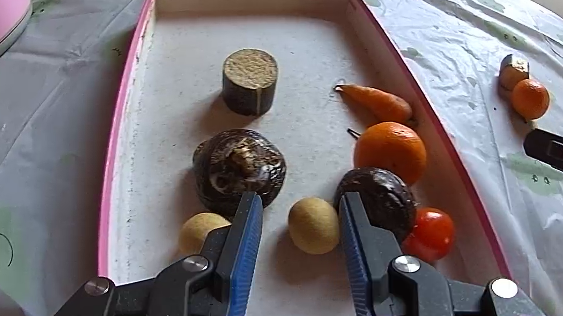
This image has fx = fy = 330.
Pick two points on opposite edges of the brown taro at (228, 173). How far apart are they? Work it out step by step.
Real size ≈ 4.8 cm
Opposite edges: (196, 186), (282, 154)
Size in the image = √((282 − 196)² + (186 − 154)²) = 92 px
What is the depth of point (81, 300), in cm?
5.7
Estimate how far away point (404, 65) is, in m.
0.230
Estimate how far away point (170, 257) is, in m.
0.143
